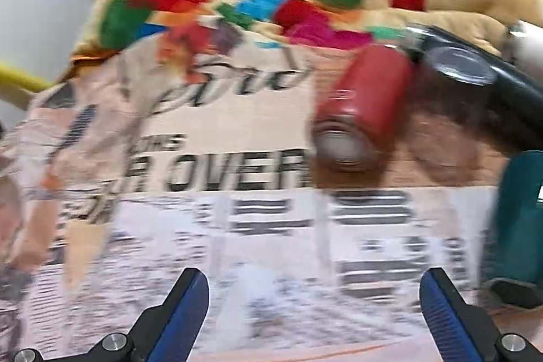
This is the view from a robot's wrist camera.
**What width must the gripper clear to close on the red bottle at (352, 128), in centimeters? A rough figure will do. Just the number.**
5

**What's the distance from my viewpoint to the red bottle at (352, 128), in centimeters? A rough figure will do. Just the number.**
23

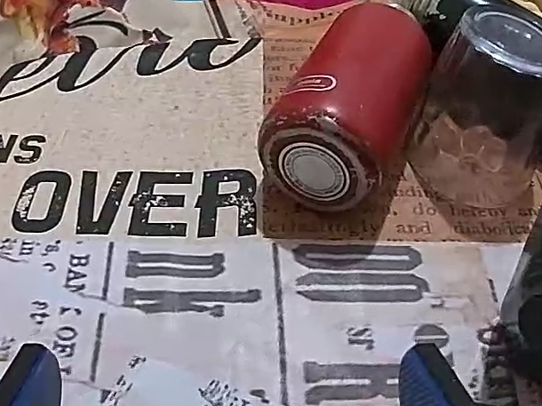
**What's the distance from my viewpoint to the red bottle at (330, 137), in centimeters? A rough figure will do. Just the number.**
21

